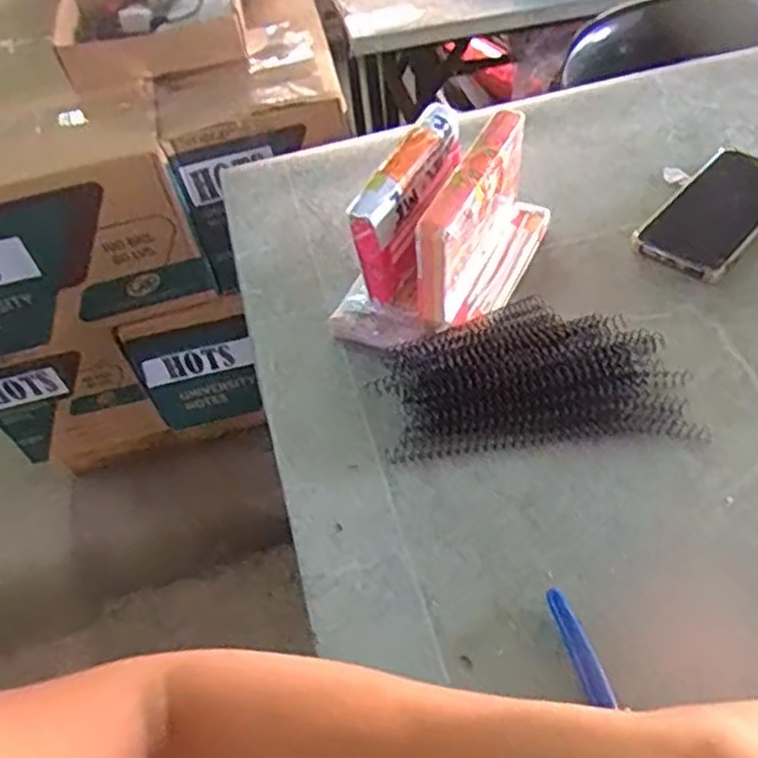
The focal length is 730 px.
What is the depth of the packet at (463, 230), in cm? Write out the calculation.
Edge pixels: (523, 112), (418, 312)
Real size ≈ 17.5 cm
Apparent size = √((523 - 418)² + (312 - 112)²) = 226 px
Depth = focal length × real size / apparent size = 730 × 17.5 / 226 = 56.5 cm
